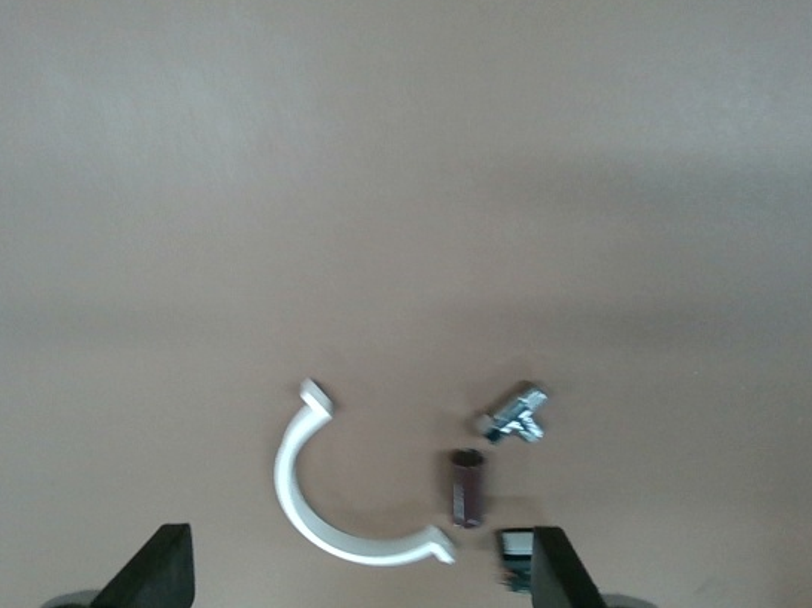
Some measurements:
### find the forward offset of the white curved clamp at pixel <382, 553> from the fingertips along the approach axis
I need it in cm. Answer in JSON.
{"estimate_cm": 33.5}

